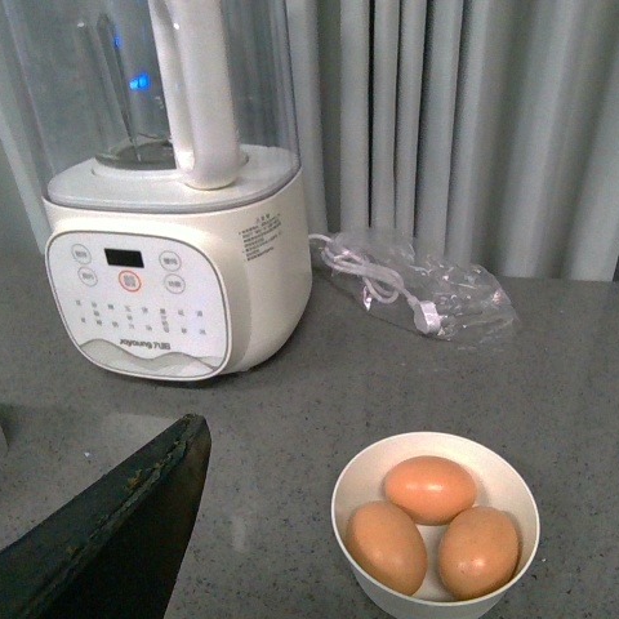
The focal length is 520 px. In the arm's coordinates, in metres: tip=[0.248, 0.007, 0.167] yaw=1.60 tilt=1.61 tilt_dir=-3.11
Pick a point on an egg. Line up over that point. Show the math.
Egg: pixel (384, 542)
Spot straight below the gripper: below the image
Gap right in the image ~ -0.004 m
Gap up in the image ~ 0.113 m
Image right, in the arm's axes = (cos(yaw), sin(yaw)) = (cos(1.60), sin(1.60)) = (-0.029, 1.000)
Image up, in the arm's axes = (-sin(yaw), cos(yaw)) = (-1.000, -0.029)
Move = gap right * image right + gap up * image up = -0.004 * (-0.029, 1.000) + 0.113 * (-1.000, -0.029) = (-0.113, -0.007) m
Goal = tip + move = (0.248, 0.007) + (-0.113, -0.007) = (0.135, 0.000) m
Length of the move = sqrt((-0.113)**2 + (-0.007)**2) = 0.113 m
Already lined up (within 0.02 m)? 0.113 >= 0.02, so no
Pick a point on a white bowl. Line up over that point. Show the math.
White bowl: pixel (502, 489)
Spot straight below the gripper: below the image
Gap right in the image ~ 0.071 m
Gap up in the image ~ 0.155 m
Image right, in the arm's axes = (cos(yaw), sin(yaw)) = (cos(1.60), sin(1.60)) = (-0.029, 1.000)
Image up, in the arm's axes = (-sin(yaw), cos(yaw)) = (-1.000, -0.029)
Move = gap right * image right + gap up * image up = 0.071 * (-0.029, 1.000) + 0.155 * (-1.000, -0.029) = (-0.157, 0.067) m
Goal = tip + move = (0.248, 0.007) + (-0.157, 0.067) = (0.091, 0.074) m
Length of the move = sqrt((-0.157)**2 + 0.067**2) = 0.171 m
Already lined up (within 0.02 m)? 0.171 >= 0.02, so no
